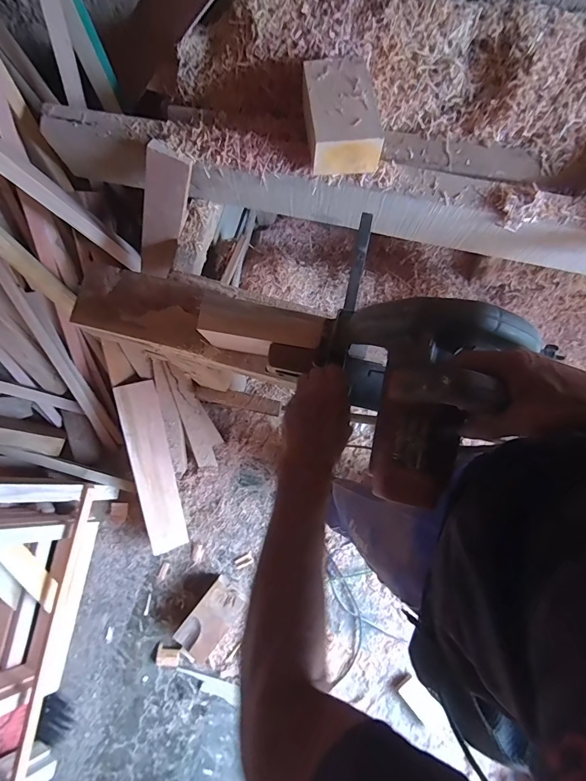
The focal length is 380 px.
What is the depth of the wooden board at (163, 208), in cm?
75.6
